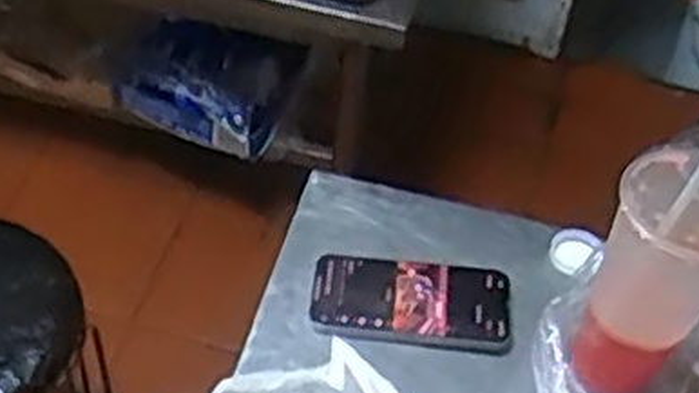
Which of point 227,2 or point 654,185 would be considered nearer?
point 654,185

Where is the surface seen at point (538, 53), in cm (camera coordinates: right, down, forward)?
(43.1, -32.5, 242.9)

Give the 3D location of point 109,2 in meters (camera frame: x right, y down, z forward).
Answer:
(-0.387, -0.312, 1.672)

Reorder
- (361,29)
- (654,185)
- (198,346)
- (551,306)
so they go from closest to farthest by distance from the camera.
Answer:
1. (654,185)
2. (551,306)
3. (361,29)
4. (198,346)

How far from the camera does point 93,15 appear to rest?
169.5 cm

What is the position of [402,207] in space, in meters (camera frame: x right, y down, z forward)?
(0.043, 0.009, 0.844)

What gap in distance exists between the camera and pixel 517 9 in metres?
2.423

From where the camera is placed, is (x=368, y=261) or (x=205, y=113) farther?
(x=205, y=113)

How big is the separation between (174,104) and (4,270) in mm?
615

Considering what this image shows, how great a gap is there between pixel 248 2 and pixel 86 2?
0.324 m

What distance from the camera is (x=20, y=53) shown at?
5.759 feet

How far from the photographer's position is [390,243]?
2.705 ft

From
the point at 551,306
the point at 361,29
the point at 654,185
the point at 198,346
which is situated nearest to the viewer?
the point at 654,185

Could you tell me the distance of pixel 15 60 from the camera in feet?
5.787

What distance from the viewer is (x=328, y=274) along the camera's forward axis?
2.549 feet

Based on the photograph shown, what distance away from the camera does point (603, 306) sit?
26.96 inches

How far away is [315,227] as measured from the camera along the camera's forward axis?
2.725 ft

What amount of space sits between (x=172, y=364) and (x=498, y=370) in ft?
3.124

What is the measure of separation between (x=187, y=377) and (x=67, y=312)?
45.2 centimetres

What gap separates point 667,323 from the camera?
2.185 feet

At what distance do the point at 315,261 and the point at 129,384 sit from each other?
87.6cm

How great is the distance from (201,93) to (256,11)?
23.6cm

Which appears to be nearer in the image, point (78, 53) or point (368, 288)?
point (368, 288)
